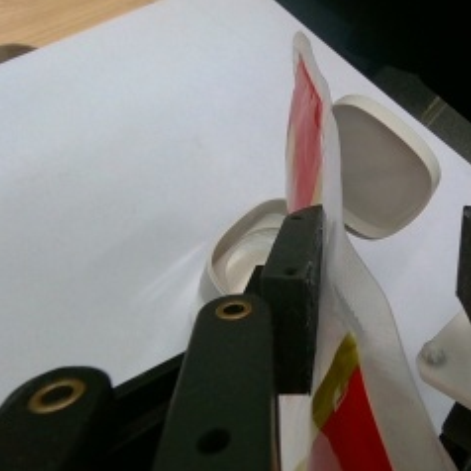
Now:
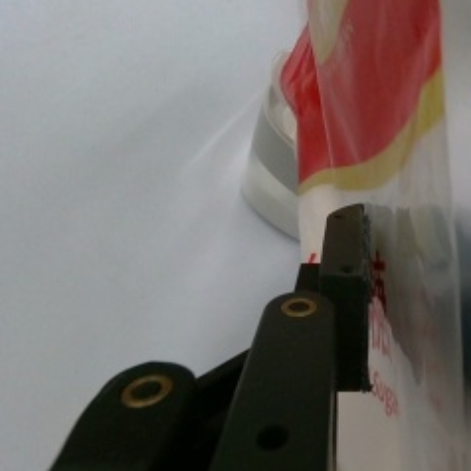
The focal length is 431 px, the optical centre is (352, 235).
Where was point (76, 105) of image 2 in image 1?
[48, 235]
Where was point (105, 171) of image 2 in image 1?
[65, 296]
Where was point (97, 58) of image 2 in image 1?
[76, 194]
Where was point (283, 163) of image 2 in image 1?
hidden
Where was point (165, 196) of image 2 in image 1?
[117, 321]
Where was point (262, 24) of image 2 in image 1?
[228, 168]
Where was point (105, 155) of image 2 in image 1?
[68, 281]
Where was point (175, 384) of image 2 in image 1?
on the gripper
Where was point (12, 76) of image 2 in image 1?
out of view
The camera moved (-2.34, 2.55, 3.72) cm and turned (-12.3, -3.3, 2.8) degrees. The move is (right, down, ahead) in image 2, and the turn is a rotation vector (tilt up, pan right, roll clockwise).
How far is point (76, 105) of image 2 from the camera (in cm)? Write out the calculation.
Same point in image 1: (48, 235)
Lens distortion: small
Corrected for the turn = (48, 235) rotated by (12.3, 3.3, -2.8) degrees = (77, 157)
Parallax in y = 157 - 105 = 52 px
Pixels from centre = 157 - 235 = -78 px
Depth = (focal length * move down - pixels from centre * move ahead) / parallax = (431 * 2.55 - (-78) * 3.72) / 52 = (1099.05 - (-290.16)) / 52 = 1389.21 / 52 = 26.7 cm
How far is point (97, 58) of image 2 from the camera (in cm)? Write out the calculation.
Same point in image 1: (76, 194)
Lens distortion: small
Corrected for the turn = (76, 194) rotated by (12.3, 3.3, -2.8) degrees = (96, 114)
Parallax in y = 114 - 58 = 56 px
Pixels from centre = 114 - 235 = -121 px
Depth = (focal length * move down - pixels from centre * move ahead) / parallax = (431 * 2.55 - (-121) * 3.72) / 56 = (1099.05 - (-450.12)) / 56 = 1549.17 / 56 = 27.7 cm
